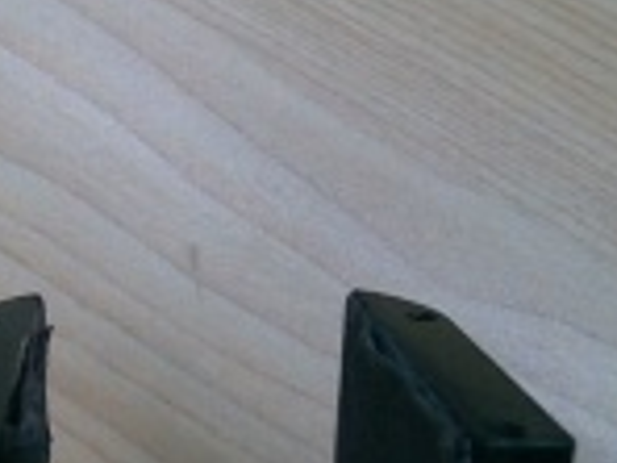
Q: Is point (506, 235) at less than 7.2 cm from the camera? Answer yes or no.
A: no
Q: Does point (298, 198) fall at a range of less than 24 cm from the camera? Answer yes or no.
A: yes
Q: What distance is point (93, 423) from the camera at?
A: 13.8 cm
Q: Give me the range from the camera to point (173, 364).
A: 14.3 cm
Q: Estimate the distance from the camera to point (285, 352).
A: 14.6 cm
Q: How far into the scene is point (514, 152), counting from the camera?
A: 16.5 cm
Q: Looking at this photo, what's the depth of point (268, 47)?
A: 17.0 cm
